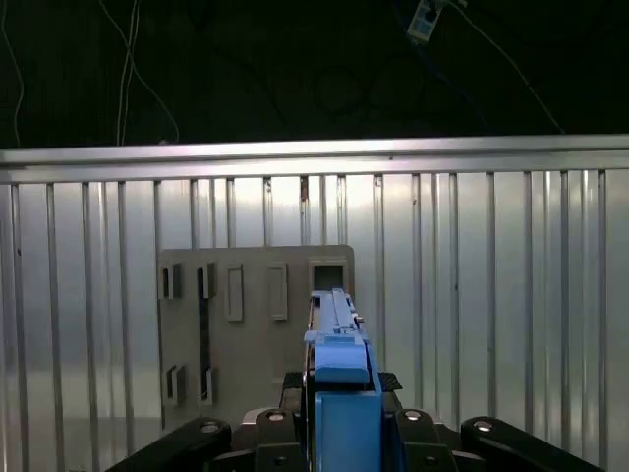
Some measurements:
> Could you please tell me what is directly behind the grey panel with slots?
A ridged metal surface
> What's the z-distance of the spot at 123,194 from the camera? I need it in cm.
43
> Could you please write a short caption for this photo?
Gripper holding a blue object
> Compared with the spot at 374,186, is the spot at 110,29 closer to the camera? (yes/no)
no
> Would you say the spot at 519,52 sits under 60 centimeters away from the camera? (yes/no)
no
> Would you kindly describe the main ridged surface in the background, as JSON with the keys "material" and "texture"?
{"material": "metal", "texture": "ridged"}
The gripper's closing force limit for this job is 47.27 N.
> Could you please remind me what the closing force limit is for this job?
47.27 N
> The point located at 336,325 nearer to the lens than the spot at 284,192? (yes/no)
yes
